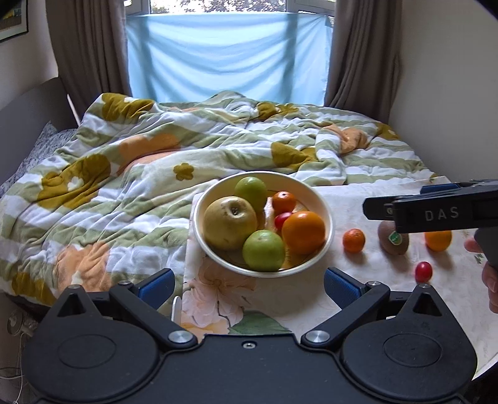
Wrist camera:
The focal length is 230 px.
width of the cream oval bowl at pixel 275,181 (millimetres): 189
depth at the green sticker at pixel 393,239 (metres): 0.29
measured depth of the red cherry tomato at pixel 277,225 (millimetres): 318
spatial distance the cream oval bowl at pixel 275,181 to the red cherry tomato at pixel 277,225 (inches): 4
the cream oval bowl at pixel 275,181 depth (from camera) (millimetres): 380
